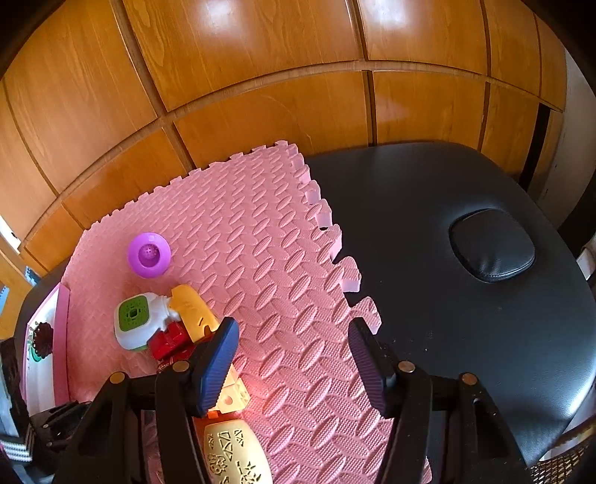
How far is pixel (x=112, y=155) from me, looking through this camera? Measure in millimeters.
331 millimeters
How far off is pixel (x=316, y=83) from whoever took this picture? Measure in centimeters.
32.6 centimeters
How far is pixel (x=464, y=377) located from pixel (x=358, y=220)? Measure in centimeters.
20.5 centimeters
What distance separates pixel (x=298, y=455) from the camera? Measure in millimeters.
118 millimeters
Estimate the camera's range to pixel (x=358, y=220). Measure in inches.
9.7 inches
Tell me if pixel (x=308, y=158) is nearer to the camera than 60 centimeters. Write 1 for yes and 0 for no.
1
